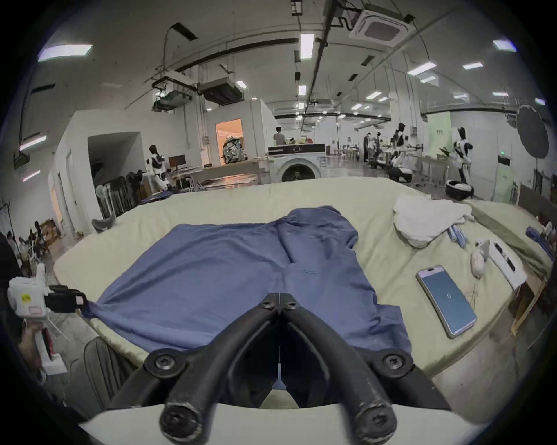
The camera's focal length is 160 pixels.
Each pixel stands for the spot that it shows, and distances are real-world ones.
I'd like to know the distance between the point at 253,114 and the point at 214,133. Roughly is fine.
The 3D distance between the point at 253,114 and the point at 214,133 comes to 178 cm.
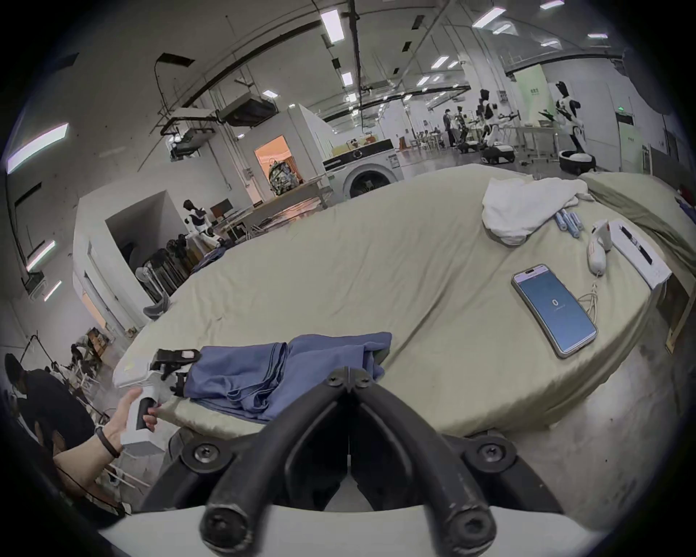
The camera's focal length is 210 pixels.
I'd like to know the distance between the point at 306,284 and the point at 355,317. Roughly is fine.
The 3D distance between the point at 306,284 and the point at 355,317 comes to 19 cm.
